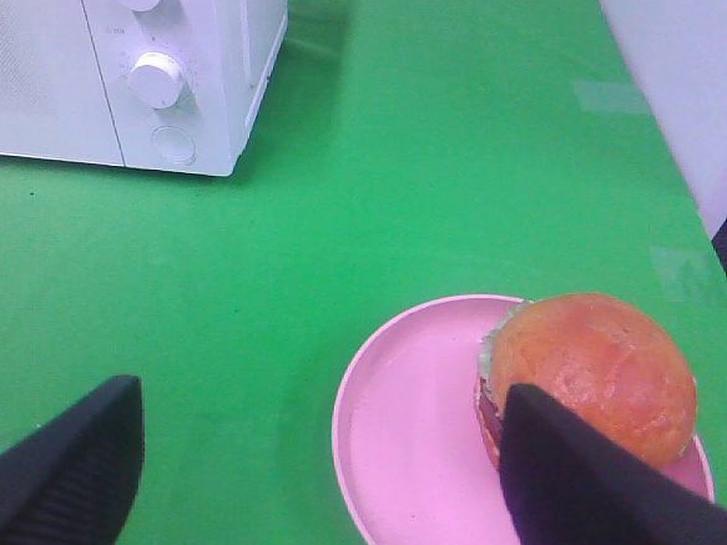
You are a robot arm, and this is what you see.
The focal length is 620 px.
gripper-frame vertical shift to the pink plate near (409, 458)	Down: 0.17 metres
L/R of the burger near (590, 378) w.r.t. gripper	Right
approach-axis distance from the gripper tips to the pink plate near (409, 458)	0.20 metres
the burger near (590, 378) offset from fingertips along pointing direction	0.15 metres
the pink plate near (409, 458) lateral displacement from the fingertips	Right: 0.05 metres
